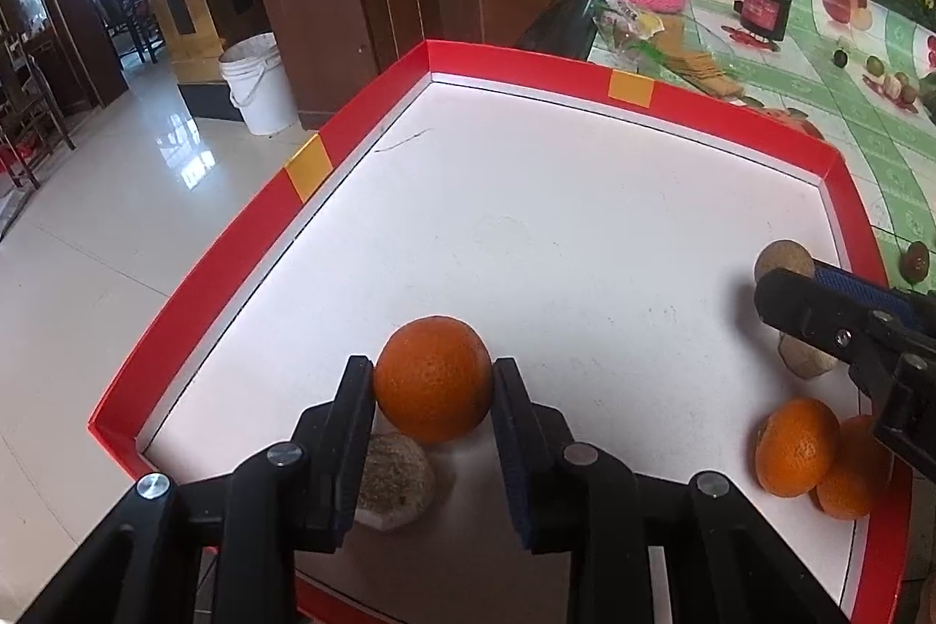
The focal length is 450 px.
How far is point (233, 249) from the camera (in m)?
0.155
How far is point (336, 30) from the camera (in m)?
1.331
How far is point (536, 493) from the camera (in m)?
0.067
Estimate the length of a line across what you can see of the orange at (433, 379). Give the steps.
Actual span ≈ 3.0 cm
Opposite edges: (414, 321), (453, 438)
Span in pixels = sqrt((453 - 414)^2 + (438 - 321)^2) = 123 px
